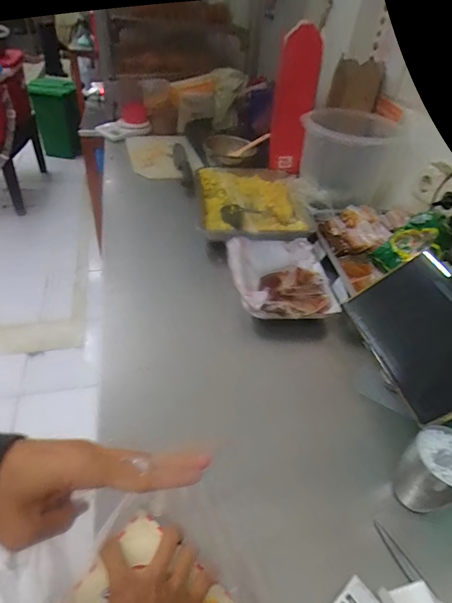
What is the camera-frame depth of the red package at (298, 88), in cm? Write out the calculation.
Edge pixels: (307, 21), (280, 171)
Real size across the line of sight ≈ 45.2 cm
Apparent size = sqrt((307 - 280)^2 + (171 - 21)^2) = 152 px
Focal length ≈ 360 px
Distance = focal length * real size / apparent size = 360 * 45.2 / 152 = 107.1 cm
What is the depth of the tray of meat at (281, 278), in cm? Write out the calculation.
Edge pixels: (226, 243), (340, 312)
Real size across the line of sight ≈ 28.0 cm
Apparent size = sqrt((340 - 226)^2 + (312 - 243)^2) = 133 px
Distance = focal length * real size / apparent size = 360 * 28.0 / 133 = 75.8 cm
